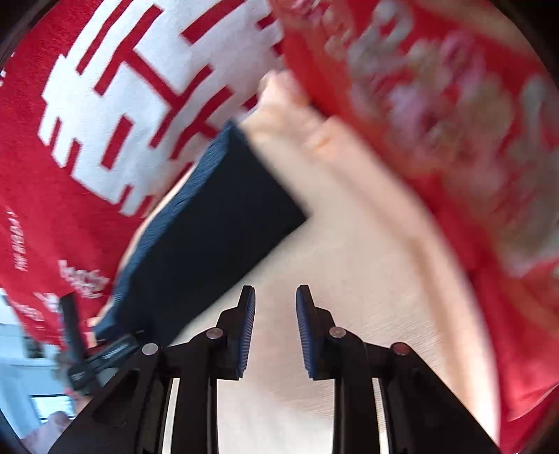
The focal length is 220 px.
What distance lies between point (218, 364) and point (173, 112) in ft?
0.80

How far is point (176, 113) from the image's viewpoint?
0.649ft

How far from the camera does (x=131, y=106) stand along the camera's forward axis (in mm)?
166

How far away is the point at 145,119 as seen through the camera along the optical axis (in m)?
0.19

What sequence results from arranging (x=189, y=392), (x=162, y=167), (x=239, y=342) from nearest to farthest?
1. (x=189, y=392)
2. (x=239, y=342)
3. (x=162, y=167)

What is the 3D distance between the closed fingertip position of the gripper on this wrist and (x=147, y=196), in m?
0.24

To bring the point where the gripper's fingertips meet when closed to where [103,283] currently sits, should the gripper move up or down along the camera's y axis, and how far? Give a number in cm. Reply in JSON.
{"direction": "down", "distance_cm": 6.6}

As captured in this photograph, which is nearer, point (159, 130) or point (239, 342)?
point (239, 342)

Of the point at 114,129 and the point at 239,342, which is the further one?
the point at 114,129

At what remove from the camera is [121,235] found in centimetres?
28.8

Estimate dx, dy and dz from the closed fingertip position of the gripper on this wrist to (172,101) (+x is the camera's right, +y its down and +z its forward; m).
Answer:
(-0.112, -0.184, 0.055)

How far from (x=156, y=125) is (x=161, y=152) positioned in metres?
0.04

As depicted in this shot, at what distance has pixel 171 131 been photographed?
21.3 cm

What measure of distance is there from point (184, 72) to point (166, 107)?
0.04 meters

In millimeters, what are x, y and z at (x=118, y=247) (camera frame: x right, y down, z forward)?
(-269, 20, 303)

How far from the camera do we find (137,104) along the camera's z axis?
16.8 centimetres

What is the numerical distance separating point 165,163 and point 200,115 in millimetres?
76

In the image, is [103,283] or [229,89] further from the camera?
[103,283]

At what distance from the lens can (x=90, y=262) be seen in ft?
0.96

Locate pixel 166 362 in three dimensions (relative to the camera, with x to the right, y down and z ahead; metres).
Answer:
(-0.041, 0.048, 0.065)

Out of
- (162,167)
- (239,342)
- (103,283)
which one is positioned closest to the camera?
(239,342)

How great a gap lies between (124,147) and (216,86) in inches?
5.16

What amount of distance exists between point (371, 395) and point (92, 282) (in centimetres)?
51.1

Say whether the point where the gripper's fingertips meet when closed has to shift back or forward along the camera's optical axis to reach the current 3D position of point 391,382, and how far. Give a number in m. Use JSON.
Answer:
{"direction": "back", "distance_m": 0.075}

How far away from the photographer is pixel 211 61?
162mm

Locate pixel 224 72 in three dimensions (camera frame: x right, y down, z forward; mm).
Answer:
(-53, -176, 178)

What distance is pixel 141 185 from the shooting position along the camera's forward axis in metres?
0.25
